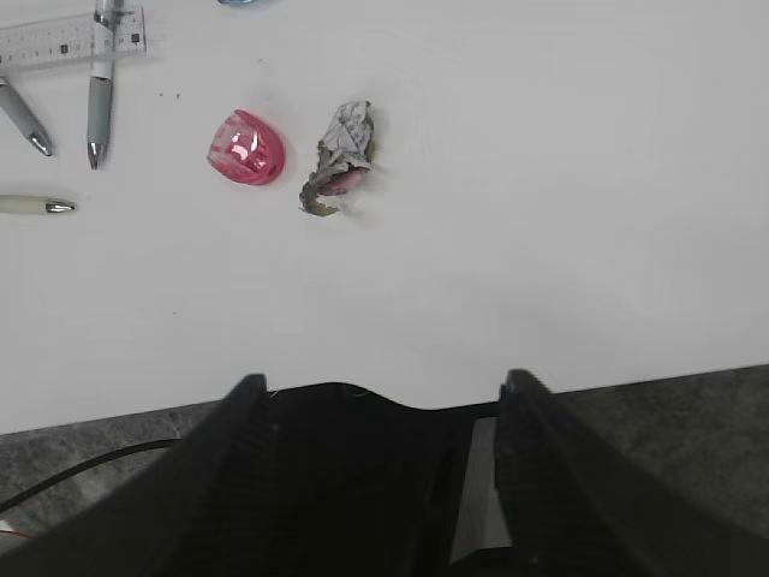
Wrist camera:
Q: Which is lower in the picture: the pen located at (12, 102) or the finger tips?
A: The finger tips
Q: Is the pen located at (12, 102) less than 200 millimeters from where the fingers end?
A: No
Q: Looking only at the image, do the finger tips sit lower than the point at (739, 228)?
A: Yes
